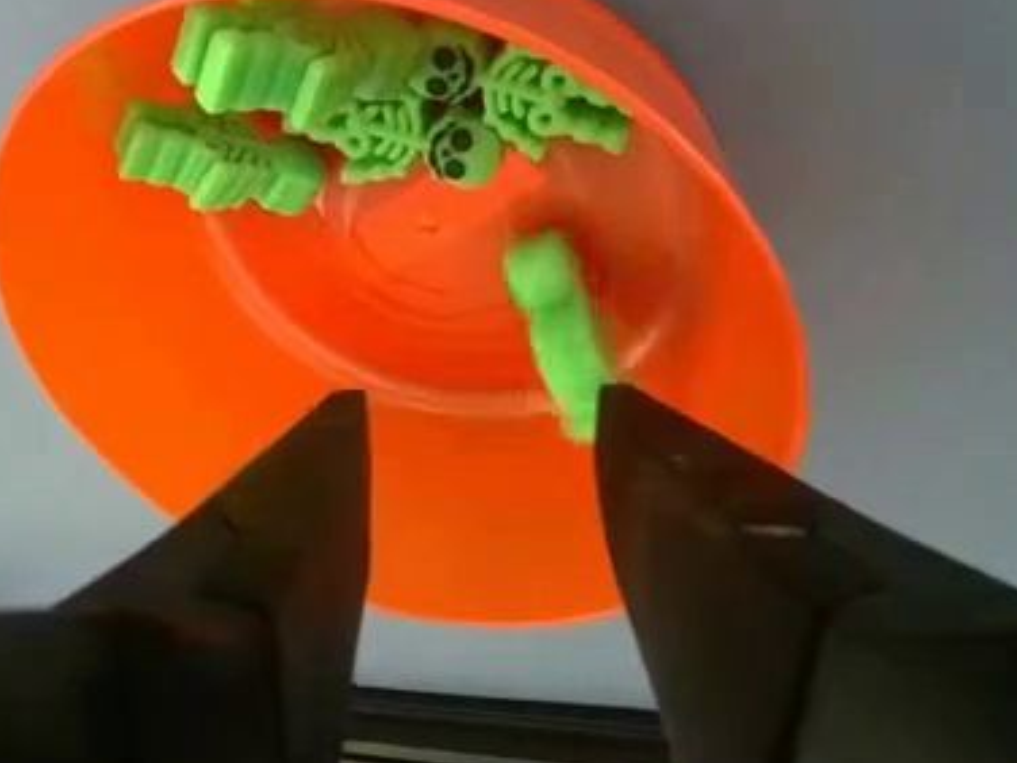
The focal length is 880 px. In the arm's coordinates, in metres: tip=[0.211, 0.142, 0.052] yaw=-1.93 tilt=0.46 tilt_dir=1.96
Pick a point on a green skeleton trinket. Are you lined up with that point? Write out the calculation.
Green skeleton trinket: at (558, 334)
Going straight down, the gripper lands at: (562, 218)
Offset right in the picture ~ 0.003 m
Offset up in the picture ~ -0.015 m
Picture right, in the arm's axes = (cos(yaw), sin(yaw)) = (cos(-1.93), sin(-1.93)) = (-0.352, -0.936)
Picture up, in the arm's axes = (-sin(yaw), cos(yaw)) = (0.936, -0.352)
Move = offset right * picture right + offset up * picture up = 0.003 * (-0.352, -0.936) + (-0.015) * (0.936, -0.352) = (-0.015, 0.002) m
Goal = tip + move = (0.211, 0.142) + (-0.015, 0.002) = (0.196, 0.144) m
Length of the move = sqrt((-0.015)**2 + 0.002**2) = 0.015 m
Lined up (within 0.02 m)? 0.015 < 0.02, so yes
